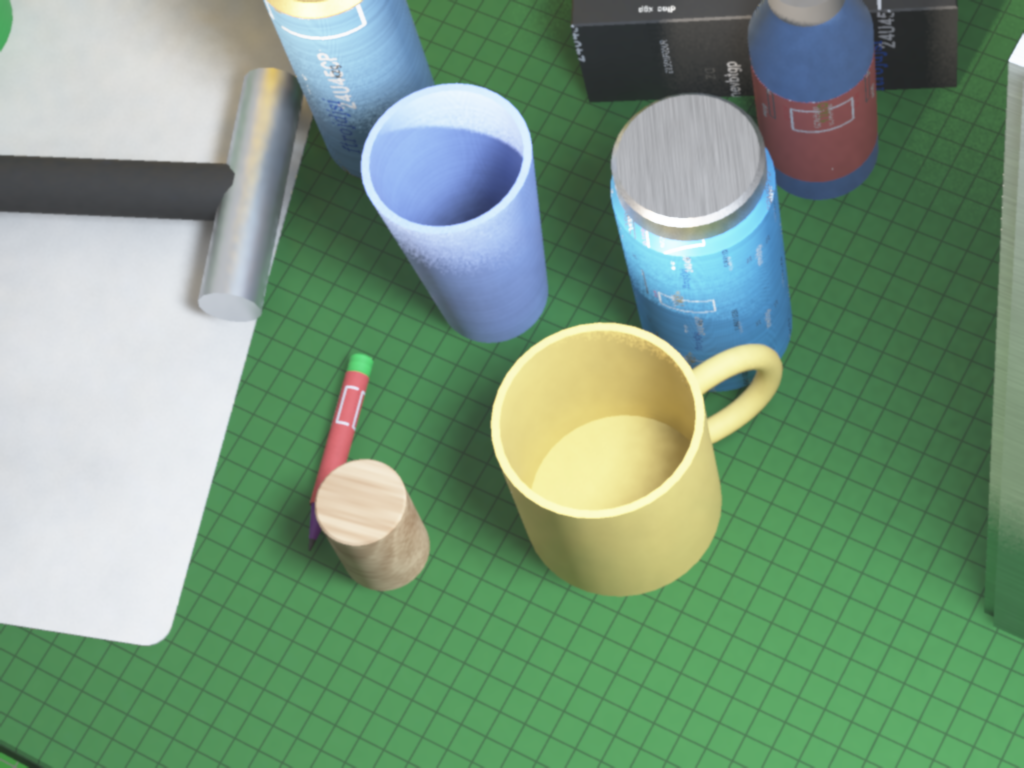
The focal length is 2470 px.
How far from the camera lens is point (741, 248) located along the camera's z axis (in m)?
0.896

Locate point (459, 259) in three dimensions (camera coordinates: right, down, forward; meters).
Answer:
(-0.020, -0.048, 0.944)

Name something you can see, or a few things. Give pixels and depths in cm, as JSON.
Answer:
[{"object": "hammer", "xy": [188, 192], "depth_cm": 105.1}, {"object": "cylinder", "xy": [372, 524], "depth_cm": 94.2}]

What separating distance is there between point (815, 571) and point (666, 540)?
68 mm

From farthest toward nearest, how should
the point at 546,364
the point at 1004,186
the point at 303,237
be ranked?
the point at 303,237
the point at 546,364
the point at 1004,186

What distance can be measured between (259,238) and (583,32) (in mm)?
161

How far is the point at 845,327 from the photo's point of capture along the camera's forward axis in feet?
3.292

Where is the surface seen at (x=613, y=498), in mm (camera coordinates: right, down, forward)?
(40, 46, 983)

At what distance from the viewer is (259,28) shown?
1.111 metres

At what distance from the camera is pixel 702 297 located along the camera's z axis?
0.920 m

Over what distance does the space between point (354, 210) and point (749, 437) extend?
0.203m

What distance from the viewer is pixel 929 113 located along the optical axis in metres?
1.040

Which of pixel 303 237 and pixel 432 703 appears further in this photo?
pixel 303 237

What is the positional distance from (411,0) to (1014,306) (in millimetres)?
472

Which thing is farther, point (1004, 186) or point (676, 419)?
point (676, 419)

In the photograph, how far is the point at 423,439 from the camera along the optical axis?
1011 millimetres

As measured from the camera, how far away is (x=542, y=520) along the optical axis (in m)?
0.918

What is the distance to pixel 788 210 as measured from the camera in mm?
1031
